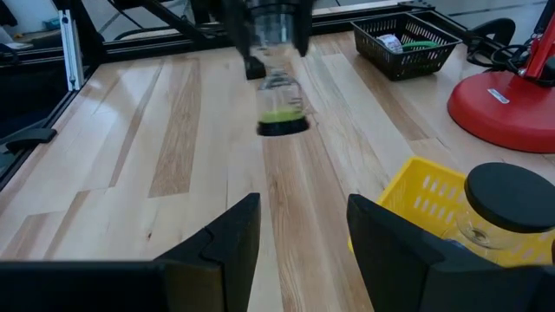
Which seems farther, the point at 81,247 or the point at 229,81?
the point at 229,81

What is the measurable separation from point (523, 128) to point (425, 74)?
17.8 centimetres

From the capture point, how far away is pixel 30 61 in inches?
23.21

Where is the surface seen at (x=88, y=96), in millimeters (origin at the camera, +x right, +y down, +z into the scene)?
(-335, -109, 495)

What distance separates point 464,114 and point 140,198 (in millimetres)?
400

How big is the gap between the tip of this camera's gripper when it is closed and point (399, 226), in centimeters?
4.0

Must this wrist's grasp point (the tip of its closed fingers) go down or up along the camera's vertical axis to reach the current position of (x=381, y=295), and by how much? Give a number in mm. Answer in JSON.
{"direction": "down", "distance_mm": 20}

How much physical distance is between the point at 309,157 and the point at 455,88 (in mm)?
229

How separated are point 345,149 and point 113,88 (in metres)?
0.43

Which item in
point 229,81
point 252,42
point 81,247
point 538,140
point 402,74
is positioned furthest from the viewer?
point 229,81

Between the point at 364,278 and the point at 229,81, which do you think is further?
the point at 229,81

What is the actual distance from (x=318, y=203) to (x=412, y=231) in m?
0.22

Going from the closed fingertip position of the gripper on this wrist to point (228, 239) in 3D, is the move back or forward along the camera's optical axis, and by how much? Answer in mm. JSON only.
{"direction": "back", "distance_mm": 41}

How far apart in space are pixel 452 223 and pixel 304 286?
5.52 inches

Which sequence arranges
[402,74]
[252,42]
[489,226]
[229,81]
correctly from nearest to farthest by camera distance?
[489,226] < [252,42] < [402,74] < [229,81]

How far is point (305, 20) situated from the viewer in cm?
21.6

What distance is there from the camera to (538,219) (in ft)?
0.47

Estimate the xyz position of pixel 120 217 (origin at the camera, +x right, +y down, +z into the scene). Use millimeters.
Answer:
(-165, 63, 294)

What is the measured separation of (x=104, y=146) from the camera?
0.39 metres

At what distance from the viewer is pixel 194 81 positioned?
507 millimetres

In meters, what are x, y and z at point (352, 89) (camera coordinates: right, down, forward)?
(0.116, -0.107, 0.442)

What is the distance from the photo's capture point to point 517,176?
0.537 ft

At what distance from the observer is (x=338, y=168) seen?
321 millimetres

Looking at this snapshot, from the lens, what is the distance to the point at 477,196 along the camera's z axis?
0.517ft

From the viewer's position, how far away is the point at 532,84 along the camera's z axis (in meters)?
0.36

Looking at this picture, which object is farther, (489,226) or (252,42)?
(252,42)

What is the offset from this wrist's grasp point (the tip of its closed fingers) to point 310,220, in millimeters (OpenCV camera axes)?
(20, 42, 164)
